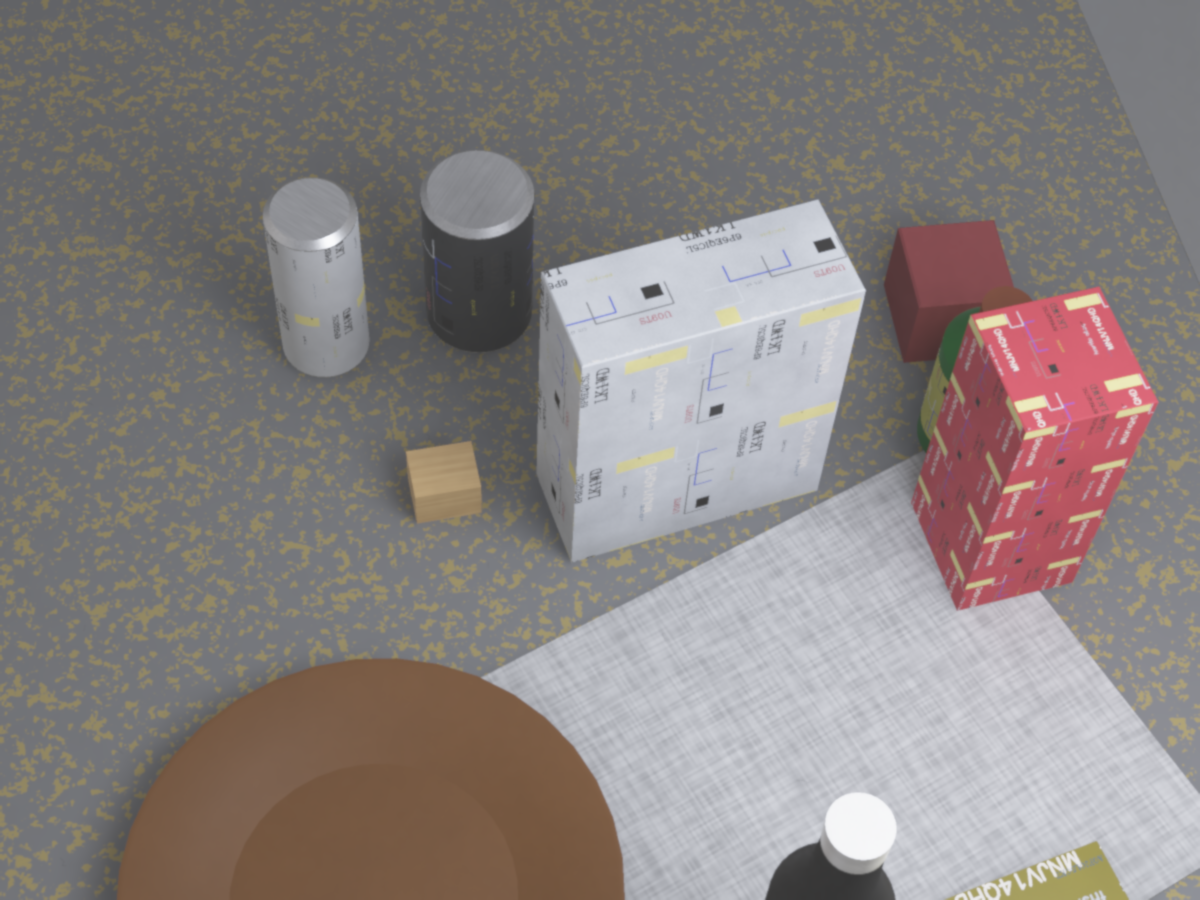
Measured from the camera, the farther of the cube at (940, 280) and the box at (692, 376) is the cube.
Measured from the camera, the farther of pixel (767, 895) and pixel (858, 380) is pixel (858, 380).
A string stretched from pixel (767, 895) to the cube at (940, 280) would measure 0.44 m.
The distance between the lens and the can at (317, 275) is 1.19 m.
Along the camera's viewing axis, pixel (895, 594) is 1.21 m out.
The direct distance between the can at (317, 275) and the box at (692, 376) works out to 0.24 m.
